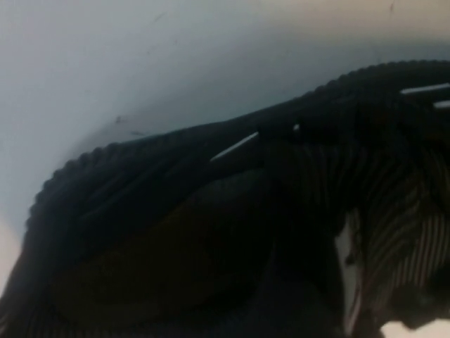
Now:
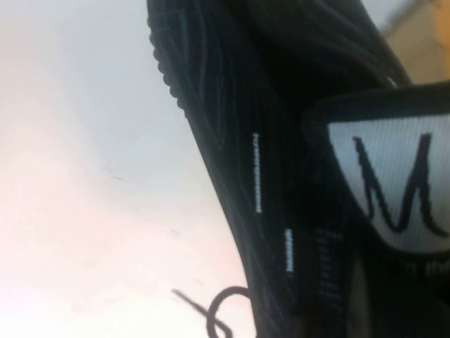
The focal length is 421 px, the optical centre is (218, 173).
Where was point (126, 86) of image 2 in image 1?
out of view
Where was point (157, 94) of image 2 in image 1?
out of view
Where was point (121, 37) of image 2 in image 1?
out of view
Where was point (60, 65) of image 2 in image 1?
out of view
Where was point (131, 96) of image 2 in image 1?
out of view
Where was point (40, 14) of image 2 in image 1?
out of view
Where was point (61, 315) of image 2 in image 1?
out of view
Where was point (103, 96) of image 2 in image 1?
out of view
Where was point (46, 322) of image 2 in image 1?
out of view
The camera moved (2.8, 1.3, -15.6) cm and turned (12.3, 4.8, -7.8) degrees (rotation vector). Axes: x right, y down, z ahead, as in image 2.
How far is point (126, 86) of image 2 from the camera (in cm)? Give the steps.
In image 1: out of view, so can't triangulate
Depth by eye ≈ 37.2 cm
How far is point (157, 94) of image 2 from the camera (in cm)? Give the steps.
In image 1: out of view, so can't triangulate
Depth by eye ≈ 37.3 cm
